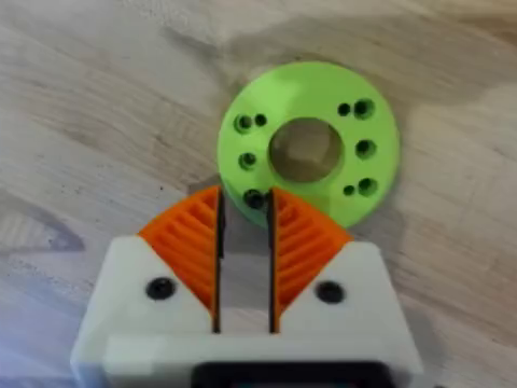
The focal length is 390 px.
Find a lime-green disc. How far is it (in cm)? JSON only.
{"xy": [320, 91], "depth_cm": 19.0}
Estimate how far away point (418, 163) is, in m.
0.21
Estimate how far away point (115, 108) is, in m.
0.22
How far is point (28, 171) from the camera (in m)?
0.24
